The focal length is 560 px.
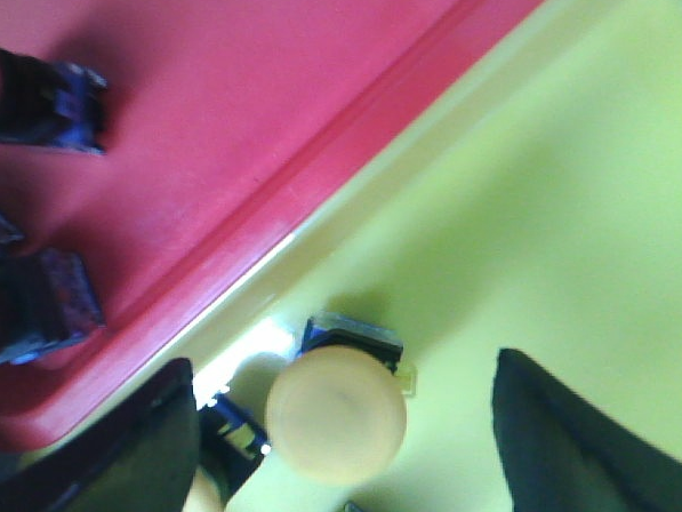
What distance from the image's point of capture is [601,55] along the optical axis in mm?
213

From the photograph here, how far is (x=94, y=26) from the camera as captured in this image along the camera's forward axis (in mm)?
224

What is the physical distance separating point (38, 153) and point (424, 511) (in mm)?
213

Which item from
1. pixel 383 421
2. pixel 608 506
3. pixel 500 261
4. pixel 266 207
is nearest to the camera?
pixel 608 506

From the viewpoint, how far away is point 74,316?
0.700 ft

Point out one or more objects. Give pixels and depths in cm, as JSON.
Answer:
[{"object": "yellow button", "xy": [335, 410], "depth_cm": 15.3}, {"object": "yellow tray", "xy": [550, 213], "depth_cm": 21.8}, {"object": "red tray", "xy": [265, 86], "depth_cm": 22.1}]

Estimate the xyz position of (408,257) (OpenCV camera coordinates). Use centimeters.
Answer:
(2.7, 0.1, 22.3)

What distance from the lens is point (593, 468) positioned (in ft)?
0.24

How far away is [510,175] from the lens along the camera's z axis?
218 mm

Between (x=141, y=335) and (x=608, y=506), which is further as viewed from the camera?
(x=141, y=335)

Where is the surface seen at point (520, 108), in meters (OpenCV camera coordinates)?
(0.069, -0.057, 0.216)

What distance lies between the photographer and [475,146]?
0.717ft

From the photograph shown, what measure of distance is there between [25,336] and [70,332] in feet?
0.06

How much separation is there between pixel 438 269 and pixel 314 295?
0.165 ft

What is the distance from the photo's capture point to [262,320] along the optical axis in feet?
0.75

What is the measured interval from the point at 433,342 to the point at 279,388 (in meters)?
0.09

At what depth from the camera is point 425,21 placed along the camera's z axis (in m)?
0.21

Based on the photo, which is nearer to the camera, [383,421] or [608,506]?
[608,506]
